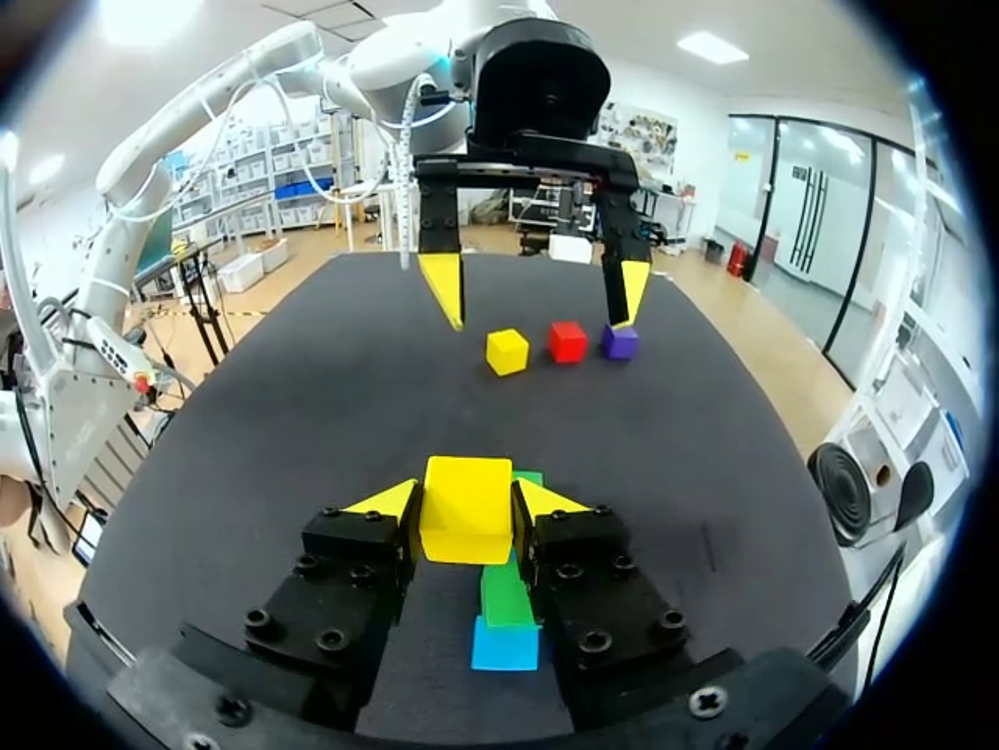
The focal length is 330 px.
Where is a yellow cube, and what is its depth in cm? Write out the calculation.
Location: (508, 350)
Opposite edges: (507, 330), (507, 374)
Apparent size = 374 − 330 = 44 px
Actual size ≈ 4.3 cm
Distance from the camera = focal length × actual size ÷ apparent size = 330 × 4.3 ÷ 44 = 32.2 cm
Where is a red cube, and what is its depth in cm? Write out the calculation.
Location: (567, 339)
Opposite edges: (568, 322), (568, 363)
Apparent size = 363 − 322 = 41 px
Actual size ≈ 4.3 cm
Distance from the camera = focal length × actual size ÷ apparent size = 330 × 4.3 ÷ 41 = 34.6 cm
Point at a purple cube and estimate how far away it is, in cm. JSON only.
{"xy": [618, 342], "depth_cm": 33.8}
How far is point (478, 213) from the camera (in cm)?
378.7
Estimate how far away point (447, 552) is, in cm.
10.4
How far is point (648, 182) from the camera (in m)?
3.55
